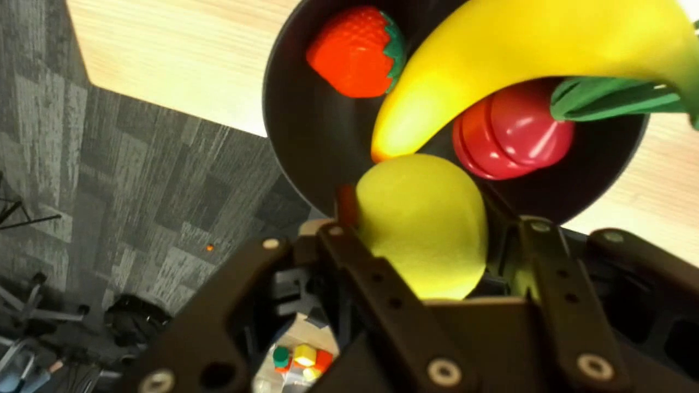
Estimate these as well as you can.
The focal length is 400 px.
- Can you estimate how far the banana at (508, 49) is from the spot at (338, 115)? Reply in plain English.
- It's about 0.131 meters.
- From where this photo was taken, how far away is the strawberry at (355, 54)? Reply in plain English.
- Estimated at 0.192 meters.
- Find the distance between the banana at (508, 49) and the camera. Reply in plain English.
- It's about 0.142 meters away.
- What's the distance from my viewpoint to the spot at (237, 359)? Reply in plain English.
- Close to 0.077 meters.
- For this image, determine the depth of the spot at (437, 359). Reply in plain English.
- Approximately 0.069 meters.
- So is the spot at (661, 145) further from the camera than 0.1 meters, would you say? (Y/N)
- Y
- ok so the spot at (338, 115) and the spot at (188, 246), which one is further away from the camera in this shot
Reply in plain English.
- The spot at (188, 246) is further away.
